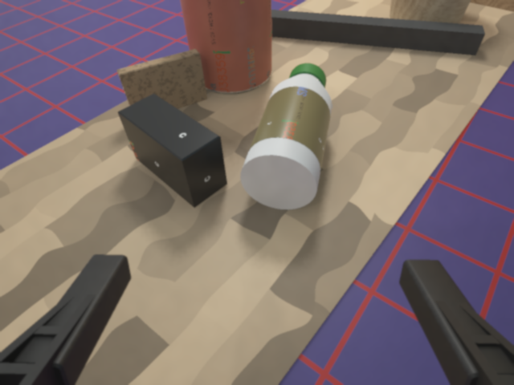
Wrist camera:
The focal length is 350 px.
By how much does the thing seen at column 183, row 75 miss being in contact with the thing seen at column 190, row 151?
~1.4 in
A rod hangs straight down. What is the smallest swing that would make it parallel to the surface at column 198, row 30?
~0°
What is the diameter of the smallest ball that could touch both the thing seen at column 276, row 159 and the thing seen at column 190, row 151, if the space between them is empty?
~0.6 in
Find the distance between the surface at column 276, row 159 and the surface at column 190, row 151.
~2.0 in
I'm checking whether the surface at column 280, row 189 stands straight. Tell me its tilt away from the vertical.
~0°
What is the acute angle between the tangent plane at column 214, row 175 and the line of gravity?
~0°
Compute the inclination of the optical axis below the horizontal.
~48°
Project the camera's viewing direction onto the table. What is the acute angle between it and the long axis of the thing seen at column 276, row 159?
~16°
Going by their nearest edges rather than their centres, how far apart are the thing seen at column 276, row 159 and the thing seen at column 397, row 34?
~4.6 in
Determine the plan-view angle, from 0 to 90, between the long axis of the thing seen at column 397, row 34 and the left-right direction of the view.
~16°
